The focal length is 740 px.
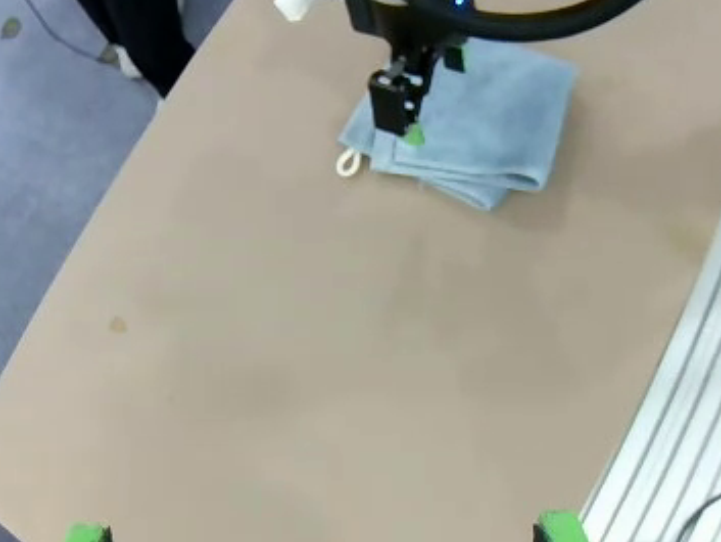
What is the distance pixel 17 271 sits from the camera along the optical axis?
5.916ft

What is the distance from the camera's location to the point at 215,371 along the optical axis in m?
0.723

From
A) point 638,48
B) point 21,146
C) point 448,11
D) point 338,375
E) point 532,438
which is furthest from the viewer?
point 21,146

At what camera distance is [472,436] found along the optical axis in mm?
668

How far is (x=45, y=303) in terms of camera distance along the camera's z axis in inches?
30.53

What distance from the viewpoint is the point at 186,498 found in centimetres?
69.1

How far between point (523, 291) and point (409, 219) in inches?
5.26

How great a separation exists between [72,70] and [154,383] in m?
1.537

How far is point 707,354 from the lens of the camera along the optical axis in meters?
0.786

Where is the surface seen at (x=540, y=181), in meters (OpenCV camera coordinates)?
(0.178, -0.091, 0.720)

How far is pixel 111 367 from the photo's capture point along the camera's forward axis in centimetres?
74.2

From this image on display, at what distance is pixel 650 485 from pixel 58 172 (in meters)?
1.663

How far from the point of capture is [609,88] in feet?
2.444

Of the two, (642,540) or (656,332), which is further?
(642,540)

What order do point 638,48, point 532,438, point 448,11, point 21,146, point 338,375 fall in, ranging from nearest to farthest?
point 448,11
point 532,438
point 338,375
point 638,48
point 21,146

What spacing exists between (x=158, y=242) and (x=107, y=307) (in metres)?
0.089

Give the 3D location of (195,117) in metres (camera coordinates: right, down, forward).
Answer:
(-0.184, -0.175, 0.810)

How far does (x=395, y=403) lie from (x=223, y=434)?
0.171 metres

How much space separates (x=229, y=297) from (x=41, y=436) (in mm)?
258

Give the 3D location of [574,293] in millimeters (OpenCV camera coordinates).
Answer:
(205, 19, 690)

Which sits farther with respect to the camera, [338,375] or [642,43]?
[642,43]

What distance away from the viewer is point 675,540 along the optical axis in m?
0.731

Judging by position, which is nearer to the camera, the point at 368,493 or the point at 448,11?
the point at 448,11
